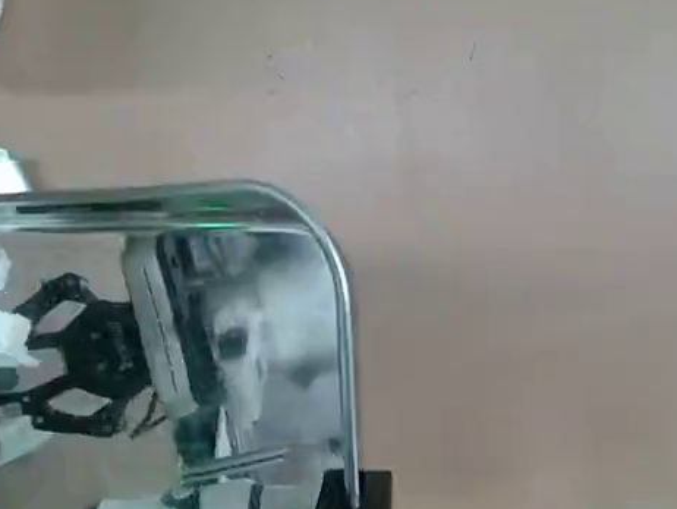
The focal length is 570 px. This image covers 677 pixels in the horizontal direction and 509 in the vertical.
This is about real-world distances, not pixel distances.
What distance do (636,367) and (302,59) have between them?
1.583 feet

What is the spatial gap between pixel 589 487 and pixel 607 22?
0.50 metres

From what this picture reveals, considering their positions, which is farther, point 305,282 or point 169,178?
point 169,178

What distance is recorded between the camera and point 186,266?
172 millimetres

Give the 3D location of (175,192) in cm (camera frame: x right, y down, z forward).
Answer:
(-4.0, -1.5, 14.5)

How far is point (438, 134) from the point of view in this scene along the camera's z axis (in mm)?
522

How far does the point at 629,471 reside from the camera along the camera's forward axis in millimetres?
607

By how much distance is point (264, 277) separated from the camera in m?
0.16

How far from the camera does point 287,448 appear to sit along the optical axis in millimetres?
165

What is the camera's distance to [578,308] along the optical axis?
57.7 centimetres

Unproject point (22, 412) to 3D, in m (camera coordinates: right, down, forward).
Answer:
(-0.108, 0.055, 0.202)

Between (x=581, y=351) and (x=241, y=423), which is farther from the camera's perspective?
(x=581, y=351)

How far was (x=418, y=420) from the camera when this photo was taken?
51.6 cm

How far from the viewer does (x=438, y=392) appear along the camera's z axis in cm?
52.2

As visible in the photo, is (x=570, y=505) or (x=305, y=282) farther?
(x=570, y=505)

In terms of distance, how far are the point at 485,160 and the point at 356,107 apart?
13.5 cm

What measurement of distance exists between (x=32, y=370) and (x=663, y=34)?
26.95 inches

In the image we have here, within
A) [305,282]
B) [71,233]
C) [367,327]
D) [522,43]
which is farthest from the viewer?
[522,43]

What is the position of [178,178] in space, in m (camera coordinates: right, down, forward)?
(-0.121, -0.057, 0.450)

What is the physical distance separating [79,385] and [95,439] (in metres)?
0.02

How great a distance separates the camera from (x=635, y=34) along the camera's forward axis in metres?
0.60

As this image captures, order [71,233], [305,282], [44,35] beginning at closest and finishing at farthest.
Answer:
[305,282], [71,233], [44,35]

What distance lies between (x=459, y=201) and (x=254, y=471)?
0.40 metres
